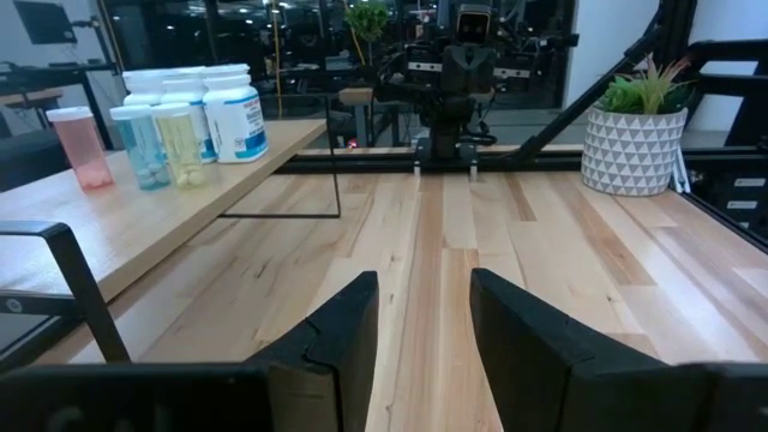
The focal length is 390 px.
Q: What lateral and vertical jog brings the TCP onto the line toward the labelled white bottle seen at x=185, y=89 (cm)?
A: left 19.1 cm, up 4.8 cm
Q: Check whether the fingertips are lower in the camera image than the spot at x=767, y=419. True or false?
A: false
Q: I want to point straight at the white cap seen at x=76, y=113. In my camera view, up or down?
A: up
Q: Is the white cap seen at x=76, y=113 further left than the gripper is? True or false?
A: true
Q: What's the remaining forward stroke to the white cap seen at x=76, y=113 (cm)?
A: approximately 20.3 cm
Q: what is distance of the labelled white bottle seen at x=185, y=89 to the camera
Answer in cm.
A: approximately 34.3 cm
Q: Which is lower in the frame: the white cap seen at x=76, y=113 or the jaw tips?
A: the jaw tips
